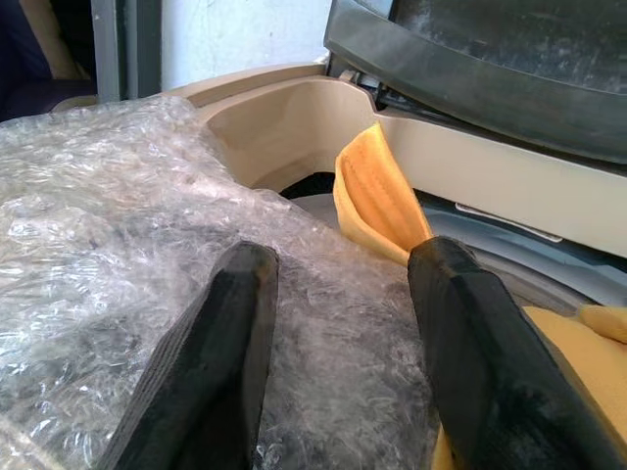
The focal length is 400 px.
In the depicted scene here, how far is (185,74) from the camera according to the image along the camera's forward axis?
2.191 feet

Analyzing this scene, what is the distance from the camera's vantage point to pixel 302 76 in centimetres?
34.2

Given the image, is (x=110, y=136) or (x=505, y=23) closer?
(x=110, y=136)

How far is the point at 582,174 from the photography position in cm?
34.8

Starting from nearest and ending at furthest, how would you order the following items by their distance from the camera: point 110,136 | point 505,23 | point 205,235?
point 205,235 < point 110,136 < point 505,23

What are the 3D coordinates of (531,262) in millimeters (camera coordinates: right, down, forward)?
(230, 36, 410)

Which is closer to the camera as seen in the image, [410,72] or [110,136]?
[110,136]

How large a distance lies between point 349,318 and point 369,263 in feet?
0.063

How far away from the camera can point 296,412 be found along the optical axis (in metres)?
0.079

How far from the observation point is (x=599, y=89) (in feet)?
1.058

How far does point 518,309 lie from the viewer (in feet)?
0.221

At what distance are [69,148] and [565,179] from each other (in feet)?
1.262

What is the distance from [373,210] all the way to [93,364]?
0.076 metres

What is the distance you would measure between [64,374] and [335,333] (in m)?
0.056

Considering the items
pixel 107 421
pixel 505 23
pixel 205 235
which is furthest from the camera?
pixel 505 23

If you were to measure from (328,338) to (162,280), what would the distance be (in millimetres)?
42

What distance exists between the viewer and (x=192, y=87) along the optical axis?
0.244m

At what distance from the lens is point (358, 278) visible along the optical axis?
107mm

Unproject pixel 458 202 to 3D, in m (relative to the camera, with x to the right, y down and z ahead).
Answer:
(0.150, -0.028, 0.401)

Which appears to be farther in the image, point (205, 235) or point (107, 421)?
point (205, 235)

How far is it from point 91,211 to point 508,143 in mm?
364

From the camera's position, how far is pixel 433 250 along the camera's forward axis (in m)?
0.088

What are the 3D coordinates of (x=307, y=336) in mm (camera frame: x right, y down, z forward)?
(-1, 25, 92)
